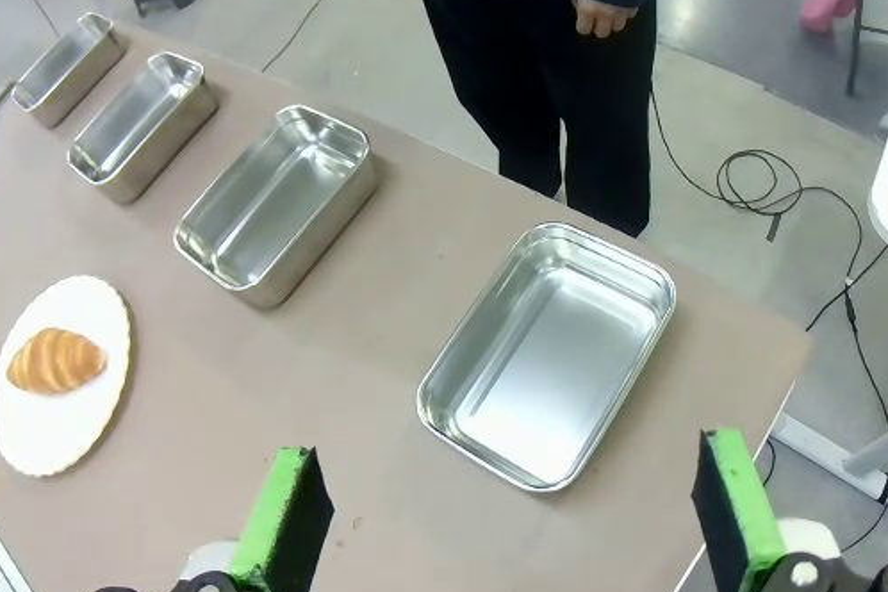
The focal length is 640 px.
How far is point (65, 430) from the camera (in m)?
0.53
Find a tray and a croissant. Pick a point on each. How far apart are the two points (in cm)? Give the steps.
Tray: pixel (528, 384), depth ≈ 49.1 cm
Croissant: pixel (59, 361), depth ≈ 53.8 cm
Offset in the image plane ≈ 45.6 cm
Depth offset = 53.8 − 49.1 = 4.7 cm
Total distance = √(offset in the image plane² + depth offset²) = √(45.6² + 4.7²) = 45.8 cm
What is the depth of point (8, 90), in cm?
252.0
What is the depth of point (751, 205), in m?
1.54
